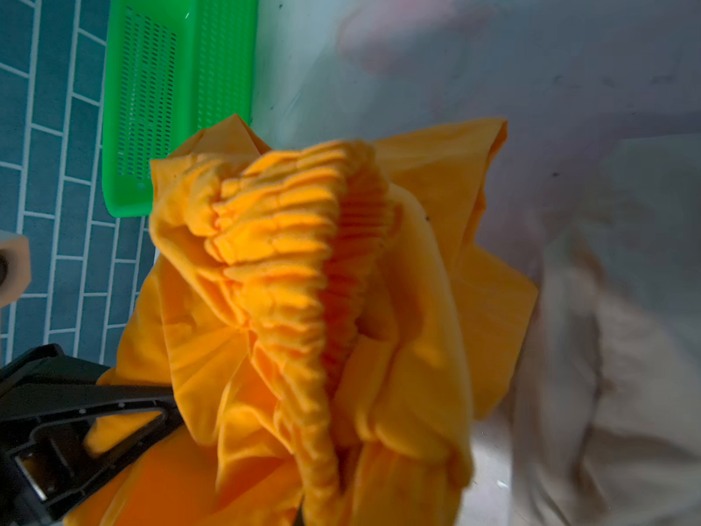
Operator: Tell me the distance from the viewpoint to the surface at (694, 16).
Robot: Approx. 0.177 meters
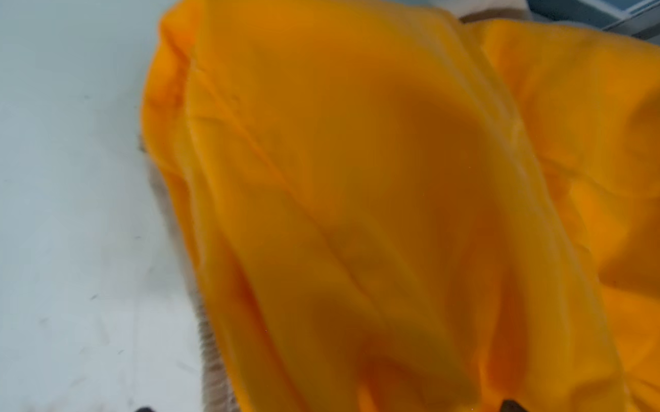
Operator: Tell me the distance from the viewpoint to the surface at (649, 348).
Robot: Approx. 0.157 meters
